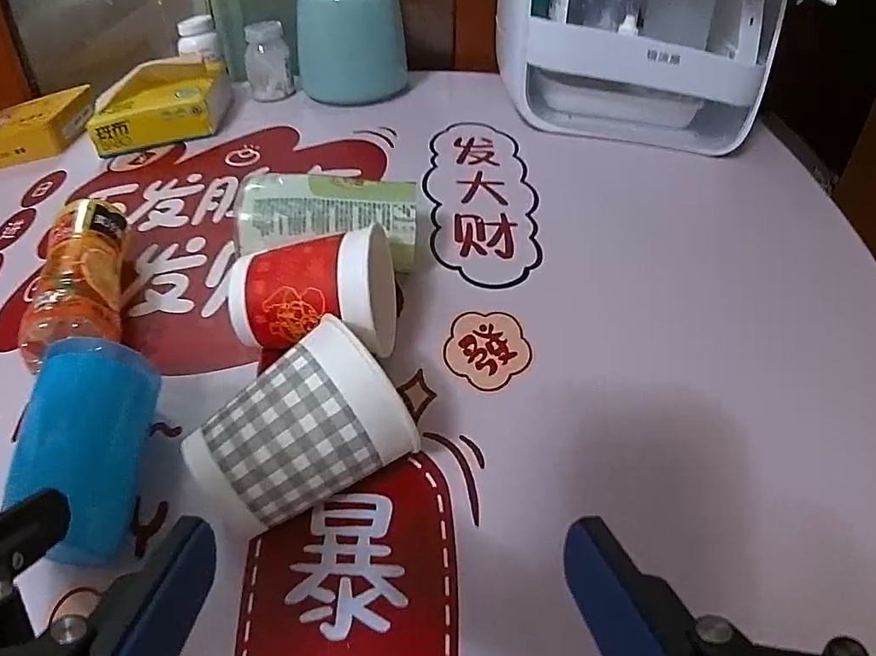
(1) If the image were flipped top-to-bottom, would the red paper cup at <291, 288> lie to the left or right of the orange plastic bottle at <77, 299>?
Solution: right
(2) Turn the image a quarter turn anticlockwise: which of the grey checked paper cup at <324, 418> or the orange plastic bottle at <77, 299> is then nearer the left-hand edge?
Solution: the orange plastic bottle
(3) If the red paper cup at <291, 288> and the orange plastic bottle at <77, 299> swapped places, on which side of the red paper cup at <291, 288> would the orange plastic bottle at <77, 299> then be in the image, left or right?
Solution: right
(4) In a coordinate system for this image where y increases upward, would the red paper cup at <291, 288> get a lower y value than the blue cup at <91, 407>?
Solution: no
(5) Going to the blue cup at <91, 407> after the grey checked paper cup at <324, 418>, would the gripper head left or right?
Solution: left
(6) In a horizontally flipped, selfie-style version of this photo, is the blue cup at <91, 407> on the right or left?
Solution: right
